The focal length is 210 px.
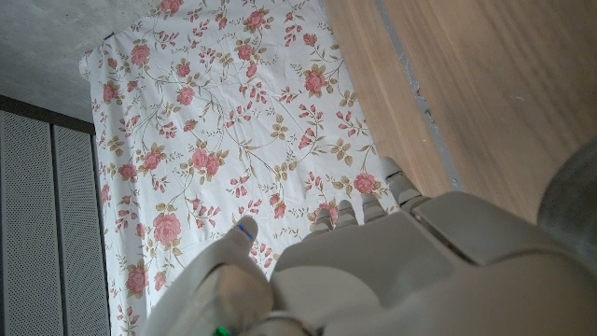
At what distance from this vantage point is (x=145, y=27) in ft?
2.47

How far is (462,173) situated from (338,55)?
1.469ft

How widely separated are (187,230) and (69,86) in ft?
3.86

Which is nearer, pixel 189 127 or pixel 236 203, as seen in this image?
pixel 236 203

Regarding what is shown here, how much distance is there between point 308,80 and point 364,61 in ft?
0.65

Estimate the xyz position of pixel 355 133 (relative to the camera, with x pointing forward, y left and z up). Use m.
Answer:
(0.513, -0.142, 0.099)

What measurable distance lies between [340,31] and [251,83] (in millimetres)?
262

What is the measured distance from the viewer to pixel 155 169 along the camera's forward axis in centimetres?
60.9

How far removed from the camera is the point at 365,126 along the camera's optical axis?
1.676ft

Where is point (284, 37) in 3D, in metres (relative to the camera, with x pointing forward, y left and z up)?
(0.578, 0.039, 0.359)

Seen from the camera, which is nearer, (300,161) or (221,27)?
(300,161)

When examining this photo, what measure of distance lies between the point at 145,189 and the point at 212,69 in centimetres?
38.0

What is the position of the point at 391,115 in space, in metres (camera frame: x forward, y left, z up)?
(0.334, -0.149, 0.092)

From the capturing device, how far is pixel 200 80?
0.63 m

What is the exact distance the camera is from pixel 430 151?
25.2cm

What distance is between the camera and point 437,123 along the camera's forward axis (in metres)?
0.22

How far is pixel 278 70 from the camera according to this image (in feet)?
1.87

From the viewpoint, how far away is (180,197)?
1.906 feet

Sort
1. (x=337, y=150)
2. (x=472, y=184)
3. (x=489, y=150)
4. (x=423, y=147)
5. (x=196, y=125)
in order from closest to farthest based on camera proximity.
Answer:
(x=489, y=150) → (x=472, y=184) → (x=423, y=147) → (x=337, y=150) → (x=196, y=125)

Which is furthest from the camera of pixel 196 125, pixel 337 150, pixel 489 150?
pixel 196 125

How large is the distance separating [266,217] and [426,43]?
440 mm

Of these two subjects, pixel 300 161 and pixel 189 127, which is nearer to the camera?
pixel 300 161

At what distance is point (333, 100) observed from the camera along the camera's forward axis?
1.746ft
